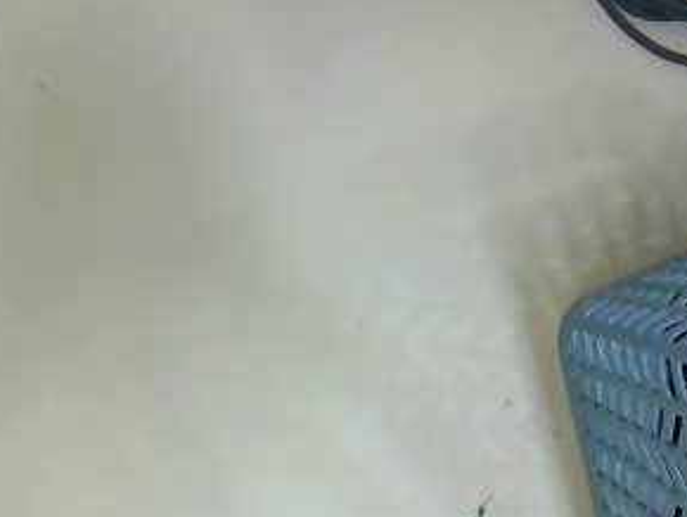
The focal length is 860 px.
The depth of point <463, 311> is 33.3 centimeters.
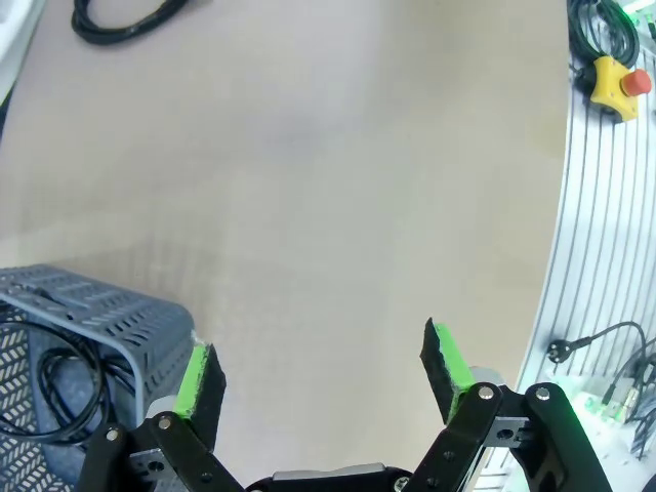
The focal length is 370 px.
The depth of point <523, 310> is 31.7 centimeters.
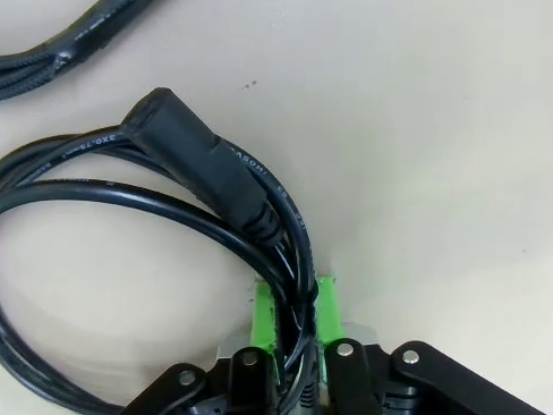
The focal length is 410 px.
The depth of point <427, 219> is 15.2 centimeters.
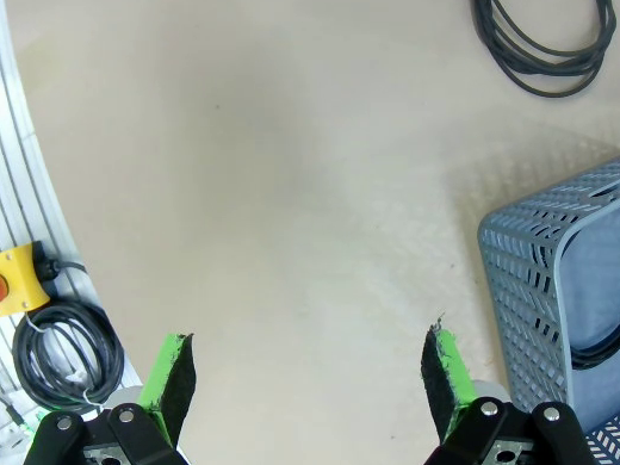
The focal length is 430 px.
The depth of point <575, 312> is 34.1 centimeters.
